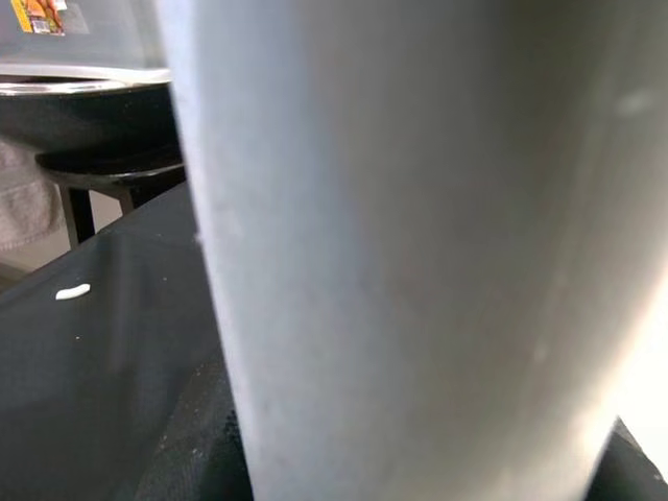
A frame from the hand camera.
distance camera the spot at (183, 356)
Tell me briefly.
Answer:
About 22.3 centimetres from the camera.
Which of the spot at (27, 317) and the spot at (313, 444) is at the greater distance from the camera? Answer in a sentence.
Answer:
The spot at (27, 317) is farther.
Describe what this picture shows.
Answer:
A large, blurry grey metallic-looking object fills most of the view, with a dark surface, a black pan-like item and a dark stand with legs visible on the left.
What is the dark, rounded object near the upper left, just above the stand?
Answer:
A black pan or wok
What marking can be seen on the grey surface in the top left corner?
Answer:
There is a colourful sticker or label with yellow and orange on it.
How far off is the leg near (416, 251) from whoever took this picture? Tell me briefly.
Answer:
Somewhere near 4.8 centimetres.
